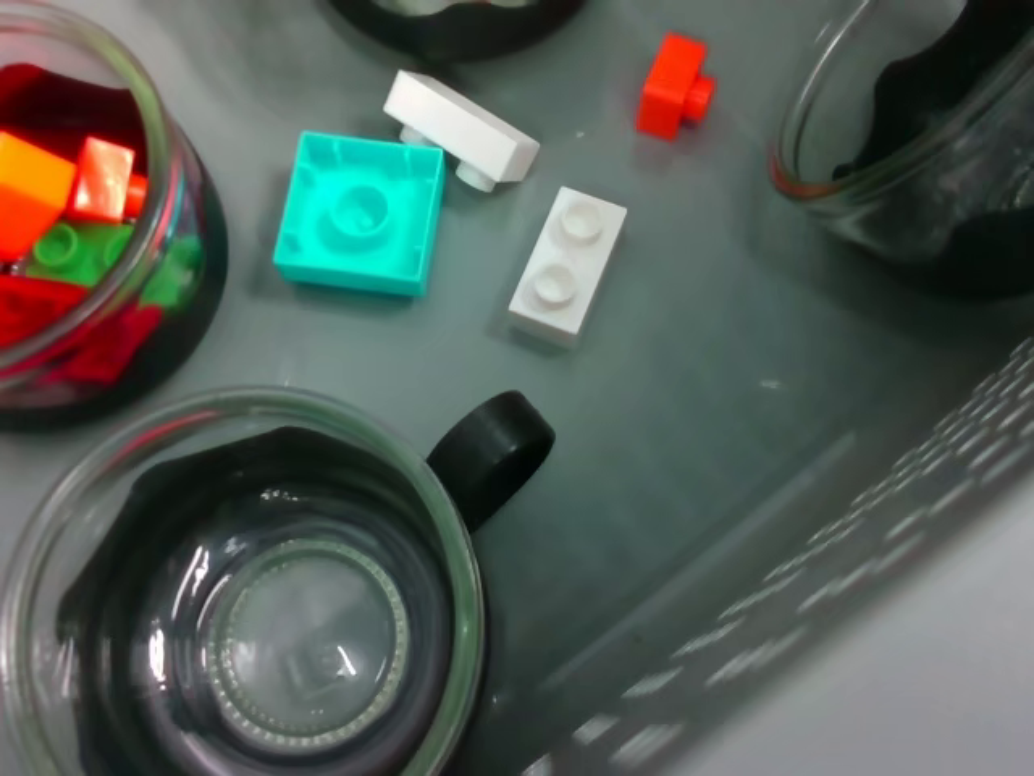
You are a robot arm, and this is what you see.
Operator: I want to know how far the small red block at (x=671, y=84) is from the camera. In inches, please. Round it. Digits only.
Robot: 8
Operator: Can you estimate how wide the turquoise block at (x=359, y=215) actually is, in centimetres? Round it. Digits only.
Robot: 3
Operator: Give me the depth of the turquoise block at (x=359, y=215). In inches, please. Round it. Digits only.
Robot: 8
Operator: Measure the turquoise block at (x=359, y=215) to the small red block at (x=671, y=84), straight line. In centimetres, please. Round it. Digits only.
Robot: 7
